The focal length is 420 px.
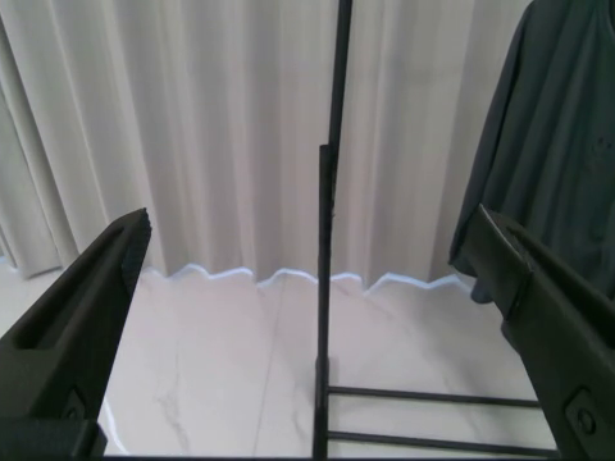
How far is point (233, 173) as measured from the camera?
57.87 inches

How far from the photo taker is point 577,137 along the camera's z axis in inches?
29.07

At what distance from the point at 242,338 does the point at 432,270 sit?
0.756 meters

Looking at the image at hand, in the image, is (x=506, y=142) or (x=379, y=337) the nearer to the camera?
(x=506, y=142)

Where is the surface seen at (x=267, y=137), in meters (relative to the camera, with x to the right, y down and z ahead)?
(-0.138, -0.313, 1.398)

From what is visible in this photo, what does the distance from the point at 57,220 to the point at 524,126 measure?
1.545m

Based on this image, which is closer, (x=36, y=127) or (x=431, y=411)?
(x=431, y=411)

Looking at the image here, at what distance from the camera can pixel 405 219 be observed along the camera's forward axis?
1.536 meters

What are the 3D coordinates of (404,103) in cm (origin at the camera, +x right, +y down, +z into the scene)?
(30.1, -40.0, 132.7)

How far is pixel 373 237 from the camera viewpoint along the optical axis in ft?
5.026

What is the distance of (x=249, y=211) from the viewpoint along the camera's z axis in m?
1.498

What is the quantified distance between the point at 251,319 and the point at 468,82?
1018mm

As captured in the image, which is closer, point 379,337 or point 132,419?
point 132,419

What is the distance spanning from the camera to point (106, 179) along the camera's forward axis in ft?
4.645

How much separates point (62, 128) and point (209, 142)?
1.634 feet

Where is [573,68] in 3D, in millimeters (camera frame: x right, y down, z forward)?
(437, -268, 714)

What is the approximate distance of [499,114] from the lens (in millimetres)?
846

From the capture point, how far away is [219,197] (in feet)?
4.904

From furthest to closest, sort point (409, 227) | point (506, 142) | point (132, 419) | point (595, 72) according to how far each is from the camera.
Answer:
1. point (409, 227)
2. point (132, 419)
3. point (506, 142)
4. point (595, 72)

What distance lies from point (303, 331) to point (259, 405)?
1.038 feet

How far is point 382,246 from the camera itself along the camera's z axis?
1579 millimetres

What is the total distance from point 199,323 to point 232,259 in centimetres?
32.4

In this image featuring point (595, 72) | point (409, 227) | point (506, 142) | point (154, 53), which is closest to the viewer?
point (595, 72)
